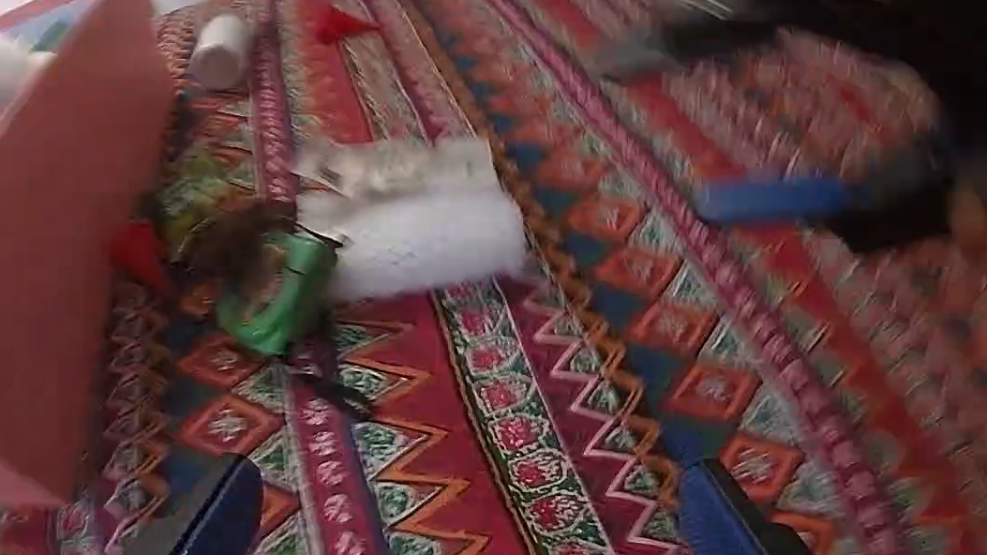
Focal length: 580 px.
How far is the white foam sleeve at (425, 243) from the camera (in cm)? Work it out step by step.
True size ≈ 7.6 cm
Edge pixels: (343, 247), (525, 240)
Size in the image = √((525 - 343)² + (247 - 240)²) = 182 px
Depth = focal length · true size / size in the image = 580 · 7.6 / 182 = 24.2 cm
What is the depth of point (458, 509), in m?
0.18
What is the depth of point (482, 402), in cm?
20.5
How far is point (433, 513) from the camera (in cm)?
18.0
